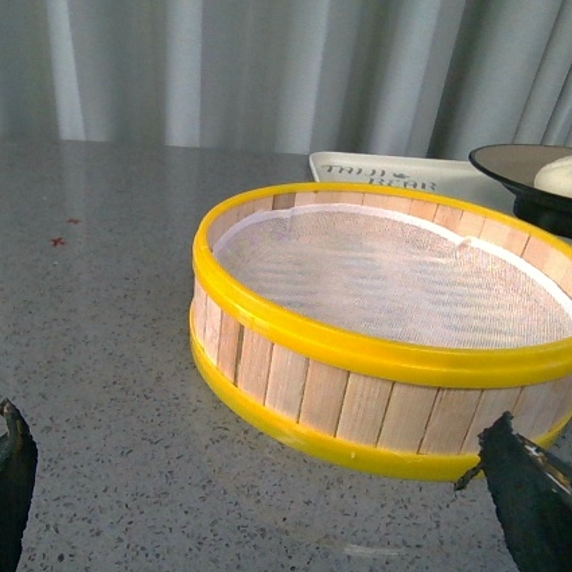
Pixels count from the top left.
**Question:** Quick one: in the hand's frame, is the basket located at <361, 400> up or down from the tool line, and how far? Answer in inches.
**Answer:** down: 2.6in

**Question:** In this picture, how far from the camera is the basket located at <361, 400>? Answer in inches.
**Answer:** around 8.7in

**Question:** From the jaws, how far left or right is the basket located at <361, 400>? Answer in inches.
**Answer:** right: 2.2in

